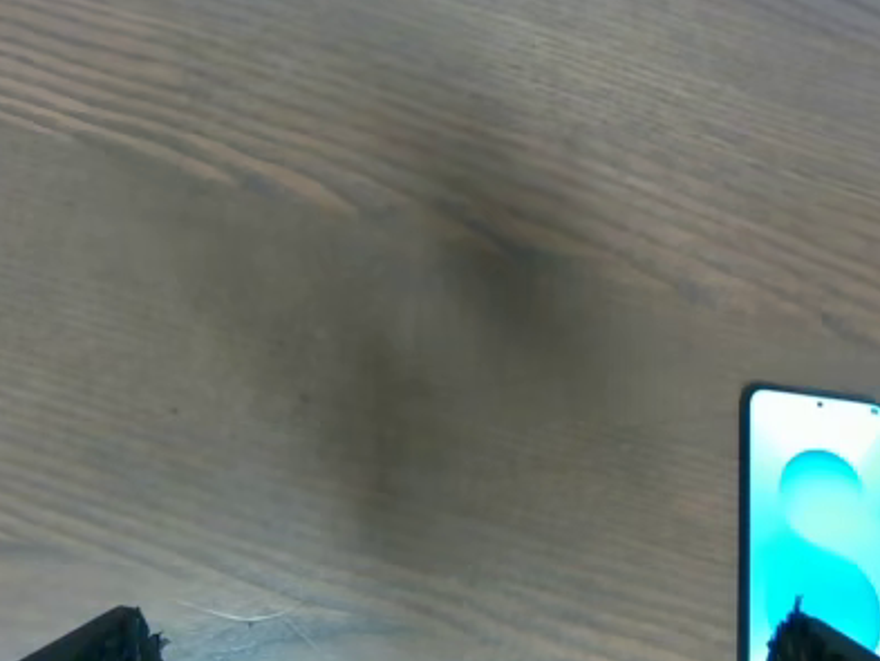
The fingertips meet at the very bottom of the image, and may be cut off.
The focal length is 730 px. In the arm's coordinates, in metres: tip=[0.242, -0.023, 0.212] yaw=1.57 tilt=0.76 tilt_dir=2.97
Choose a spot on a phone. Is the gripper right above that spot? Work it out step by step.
Phone: pixel (818, 554)
Where the gripper would land: (382, 623)
Gap right in the image: about 0.200 m
Gap up in the image: about 0.032 m
Image right, in the arm's axes = (cos(yaw), sin(yaw)) = (cos(1.57), sin(1.57)) = (0.001, 1.000)
Image up, in the arm's axes = (-sin(yaw), cos(yaw)) = (-1.000, 0.001)
Move = gap right * image right + gap up * image up = 0.200 * (0.001, 1.000) + 0.032 * (-1.000, 0.001) = (-0.032, 0.200) m
New position = tip + move = (0.242, -0.023) + (-0.032, 0.200) = (0.210, 0.177) m
Distance to move = sqrt((-0.032)^2 + 0.200^2) = 0.203 m
Lined up (within 0.02 m)? 0.203 >= 0.02, so no
